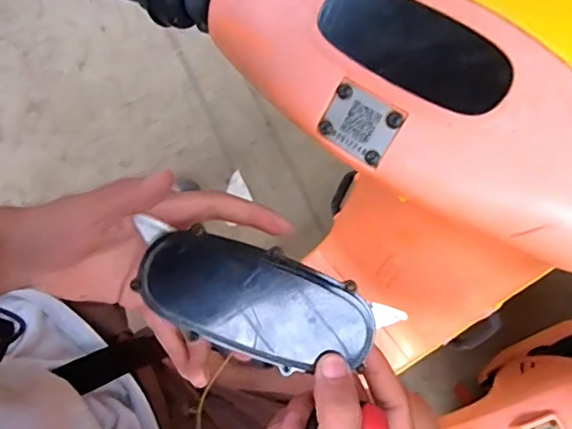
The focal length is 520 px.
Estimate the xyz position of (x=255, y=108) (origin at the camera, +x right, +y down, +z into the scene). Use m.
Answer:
(-0.080, -0.277, 1.349)

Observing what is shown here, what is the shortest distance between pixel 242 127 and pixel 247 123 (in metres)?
0.016

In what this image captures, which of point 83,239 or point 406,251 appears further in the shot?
point 406,251

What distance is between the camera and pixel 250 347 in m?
0.277

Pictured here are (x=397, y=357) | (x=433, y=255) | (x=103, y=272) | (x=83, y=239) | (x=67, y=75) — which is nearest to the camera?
(x=83, y=239)

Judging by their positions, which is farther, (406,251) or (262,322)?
(406,251)

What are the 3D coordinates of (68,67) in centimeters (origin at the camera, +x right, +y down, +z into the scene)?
(-57.4, -38.8, 133.9)

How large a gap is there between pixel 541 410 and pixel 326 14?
2.587ft

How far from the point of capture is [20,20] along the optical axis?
1343 millimetres

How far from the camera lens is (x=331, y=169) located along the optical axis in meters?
1.295

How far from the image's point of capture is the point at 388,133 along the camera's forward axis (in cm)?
30.2

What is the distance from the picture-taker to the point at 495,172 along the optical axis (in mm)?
277

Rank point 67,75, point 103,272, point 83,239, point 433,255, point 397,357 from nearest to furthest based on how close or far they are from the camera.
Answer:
point 83,239 < point 103,272 < point 433,255 < point 397,357 < point 67,75

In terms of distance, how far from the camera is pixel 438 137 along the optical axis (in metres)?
0.287

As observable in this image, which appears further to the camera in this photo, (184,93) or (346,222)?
(184,93)

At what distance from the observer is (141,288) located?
27.0 cm

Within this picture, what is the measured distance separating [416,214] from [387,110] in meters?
0.482

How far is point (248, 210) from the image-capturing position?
297 millimetres

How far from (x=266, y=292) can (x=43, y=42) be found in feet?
4.426

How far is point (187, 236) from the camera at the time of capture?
275 mm

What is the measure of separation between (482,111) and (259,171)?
1.086m

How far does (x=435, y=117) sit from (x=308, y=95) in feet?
0.262

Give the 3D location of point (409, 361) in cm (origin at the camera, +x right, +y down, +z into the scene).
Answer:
(22.4, 26.8, 96.4)
